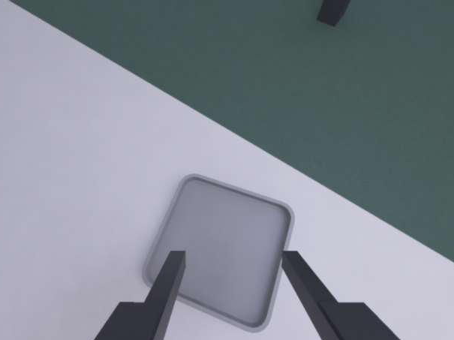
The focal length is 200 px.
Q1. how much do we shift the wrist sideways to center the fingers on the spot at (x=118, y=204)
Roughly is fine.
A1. For the spot at (x=118, y=204): 7in to the left.

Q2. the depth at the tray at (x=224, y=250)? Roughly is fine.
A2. Approximately 12in.

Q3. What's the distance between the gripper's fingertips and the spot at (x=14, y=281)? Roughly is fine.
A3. Something like 15in.

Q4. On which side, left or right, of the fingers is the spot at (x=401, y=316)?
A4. Right, as far as I can tell.

